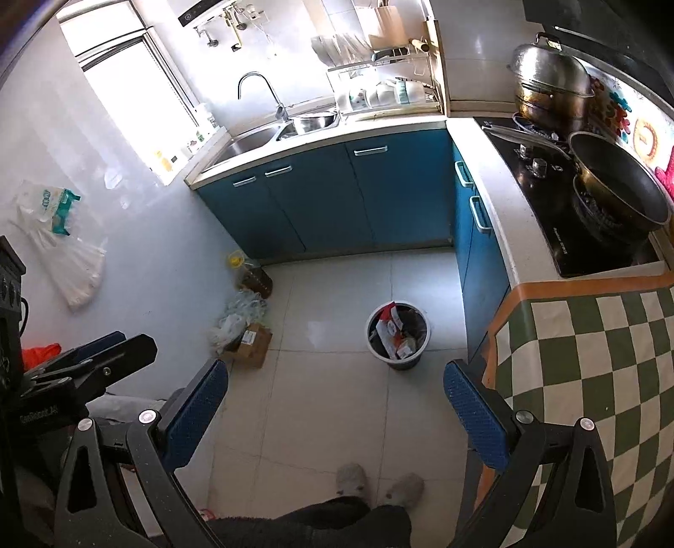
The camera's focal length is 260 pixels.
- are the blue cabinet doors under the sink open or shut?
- they're shut
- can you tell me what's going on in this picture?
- it's a view down into a small kitchen with blue cabinets, a sink by the window, a stove with cookware on it, and someone's feet on the tiled floor between two dark gripper arms.
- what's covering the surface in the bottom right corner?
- a green and cream checkered cloth
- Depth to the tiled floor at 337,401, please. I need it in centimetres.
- About 105 centimetres.
